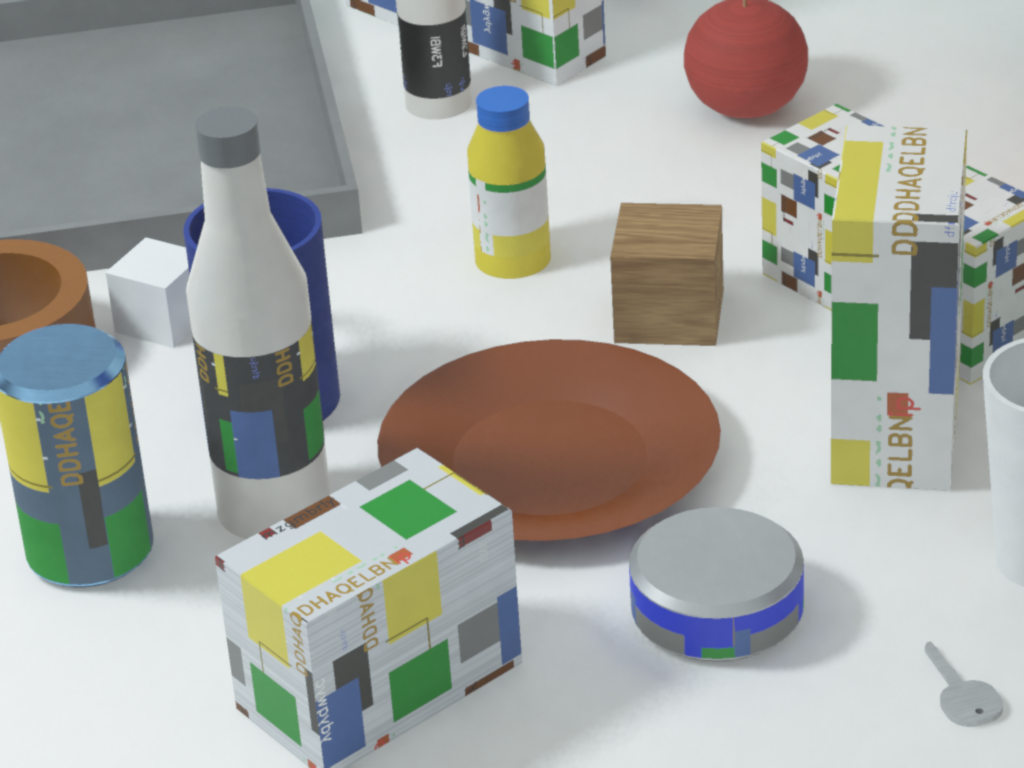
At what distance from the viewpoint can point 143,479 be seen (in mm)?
1527

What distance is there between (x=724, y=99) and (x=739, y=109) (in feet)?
0.039

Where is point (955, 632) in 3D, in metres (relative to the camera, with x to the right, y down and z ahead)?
(0.215, 0.120, 1.463)

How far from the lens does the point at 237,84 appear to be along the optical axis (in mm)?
1950

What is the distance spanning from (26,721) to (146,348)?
0.319 m

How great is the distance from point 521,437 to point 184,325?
224 mm

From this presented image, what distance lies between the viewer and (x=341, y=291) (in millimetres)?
1745

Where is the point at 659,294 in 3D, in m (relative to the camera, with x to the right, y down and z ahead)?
(0.081, -0.049, 1.663)

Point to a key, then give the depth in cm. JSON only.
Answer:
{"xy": [965, 695], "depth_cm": 141.9}

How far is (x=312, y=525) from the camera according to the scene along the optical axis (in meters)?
1.407

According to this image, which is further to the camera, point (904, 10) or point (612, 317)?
point (904, 10)

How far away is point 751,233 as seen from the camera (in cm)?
177.2

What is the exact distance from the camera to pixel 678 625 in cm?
144.4

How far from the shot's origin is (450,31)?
1872 mm

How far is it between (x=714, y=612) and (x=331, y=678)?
0.190 meters

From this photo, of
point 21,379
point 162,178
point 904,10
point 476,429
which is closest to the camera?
point 21,379

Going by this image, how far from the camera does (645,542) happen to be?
1478mm

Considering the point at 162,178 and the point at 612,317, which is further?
the point at 162,178

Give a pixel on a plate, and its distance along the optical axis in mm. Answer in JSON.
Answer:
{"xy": [561, 432], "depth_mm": 1611}
